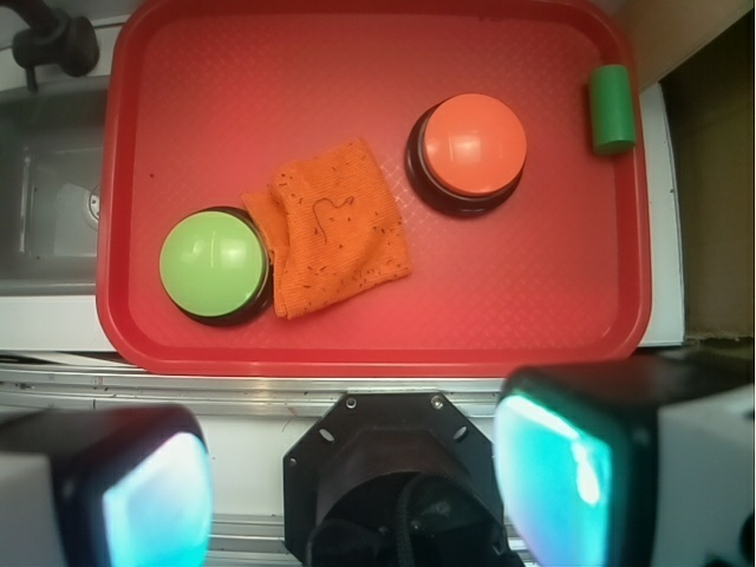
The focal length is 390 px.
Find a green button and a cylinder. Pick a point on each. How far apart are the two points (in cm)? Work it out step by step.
Green button: at (214, 264), depth ≈ 25.2 cm
Cylinder: at (613, 109), depth ≈ 27.5 cm
Gap across the image ≈ 30.7 cm
Depth gap = 27.5 − 25.2 = 2.3 cm
Distance = √(gap across the image² + depth gap²) = √(30.7² + 2.3²) = 30.8 cm
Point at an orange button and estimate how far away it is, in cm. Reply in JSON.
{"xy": [473, 147], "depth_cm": 26.0}
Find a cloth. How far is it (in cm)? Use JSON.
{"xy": [337, 230], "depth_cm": 26.1}
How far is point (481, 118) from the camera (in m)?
0.261
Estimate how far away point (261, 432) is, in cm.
28.1
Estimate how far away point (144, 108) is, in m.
0.292
